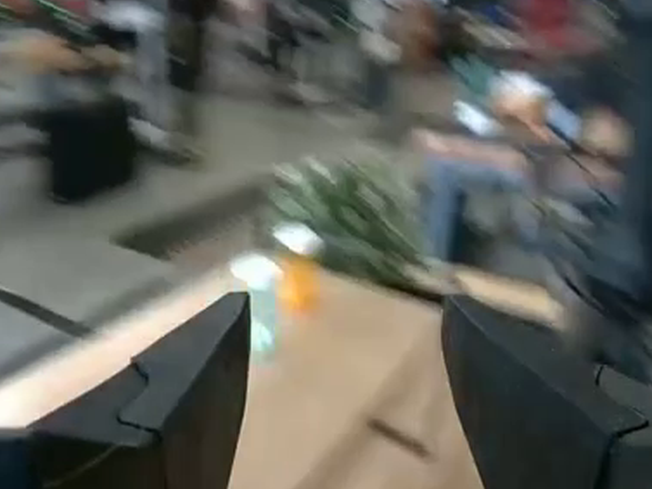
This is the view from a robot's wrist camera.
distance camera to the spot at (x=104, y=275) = 2.594 metres
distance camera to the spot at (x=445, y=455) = 0.543 metres
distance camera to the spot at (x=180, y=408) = 0.062 metres
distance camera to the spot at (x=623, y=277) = 0.622 metres
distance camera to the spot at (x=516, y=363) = 0.081 metres
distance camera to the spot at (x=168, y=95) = 4.187 metres
